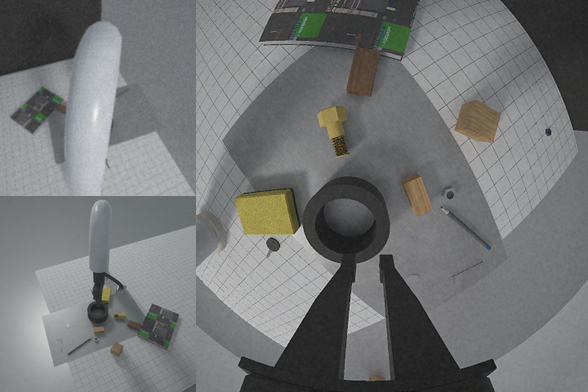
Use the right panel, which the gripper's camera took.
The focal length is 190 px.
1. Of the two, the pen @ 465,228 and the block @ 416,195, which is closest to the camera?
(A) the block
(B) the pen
(A) the block
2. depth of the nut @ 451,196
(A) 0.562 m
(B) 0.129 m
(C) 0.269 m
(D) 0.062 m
(C) 0.269 m
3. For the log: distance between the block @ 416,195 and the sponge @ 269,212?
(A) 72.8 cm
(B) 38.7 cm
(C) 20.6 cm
(C) 20.6 cm
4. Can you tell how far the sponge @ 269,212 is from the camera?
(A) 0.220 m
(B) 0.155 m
(A) 0.220 m
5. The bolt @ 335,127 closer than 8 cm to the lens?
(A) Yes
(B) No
(B) No
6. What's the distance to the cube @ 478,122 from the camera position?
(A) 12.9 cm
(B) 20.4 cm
(B) 20.4 cm
